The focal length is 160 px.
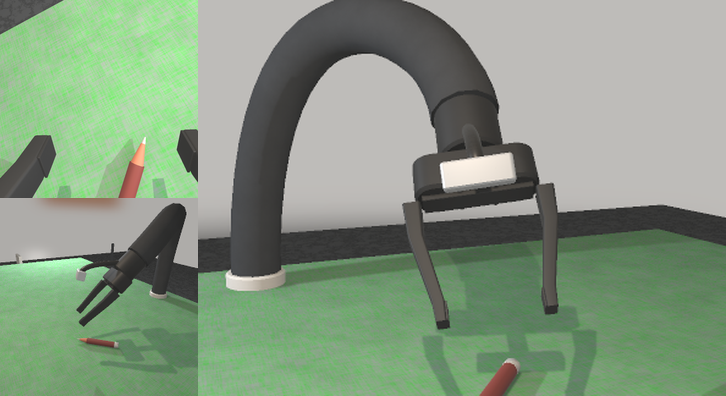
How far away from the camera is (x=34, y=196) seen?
0.706 ft

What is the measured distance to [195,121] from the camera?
0.619ft

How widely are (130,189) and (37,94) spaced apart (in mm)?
185

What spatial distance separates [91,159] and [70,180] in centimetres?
3.7

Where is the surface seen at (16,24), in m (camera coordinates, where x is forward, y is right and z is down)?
(1.356, -0.653, -0.597)

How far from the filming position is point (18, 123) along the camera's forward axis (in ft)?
0.820

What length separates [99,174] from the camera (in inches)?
7.94

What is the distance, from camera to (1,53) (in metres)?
0.295

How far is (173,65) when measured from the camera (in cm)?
21.4

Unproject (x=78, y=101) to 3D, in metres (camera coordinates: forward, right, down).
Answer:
(0.235, -0.028, 0.004)

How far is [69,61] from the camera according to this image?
25.7 centimetres

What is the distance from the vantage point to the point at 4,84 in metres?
0.275

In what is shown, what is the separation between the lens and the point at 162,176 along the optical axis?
0.600ft

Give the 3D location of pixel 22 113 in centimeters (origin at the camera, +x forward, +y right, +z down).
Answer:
(25.2, -11.3, 2.1)
